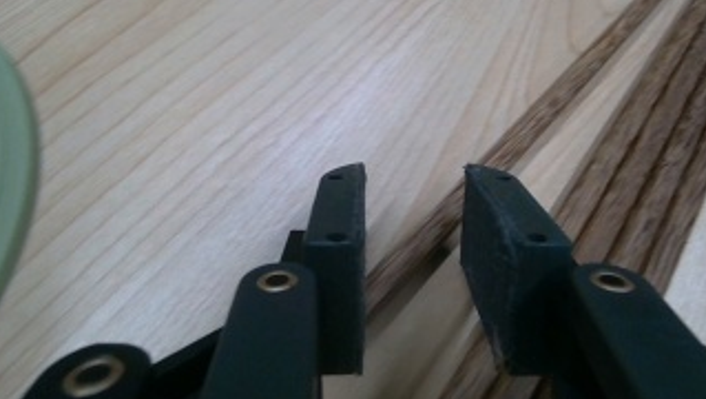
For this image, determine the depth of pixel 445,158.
0.124 metres
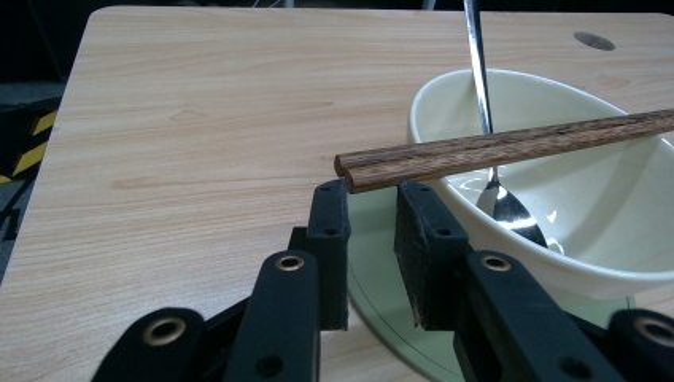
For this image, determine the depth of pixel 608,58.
0.397 metres
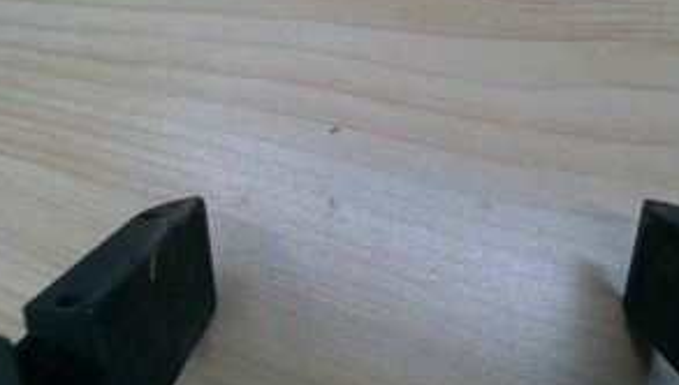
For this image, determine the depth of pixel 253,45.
0.135 metres
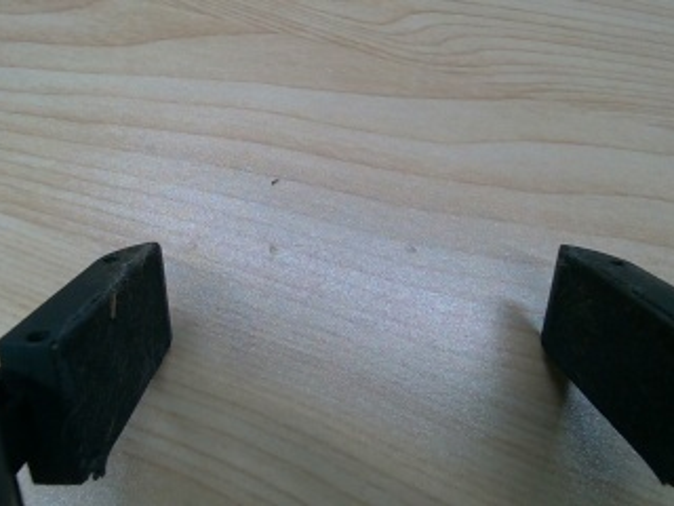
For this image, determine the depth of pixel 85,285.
0.066 metres
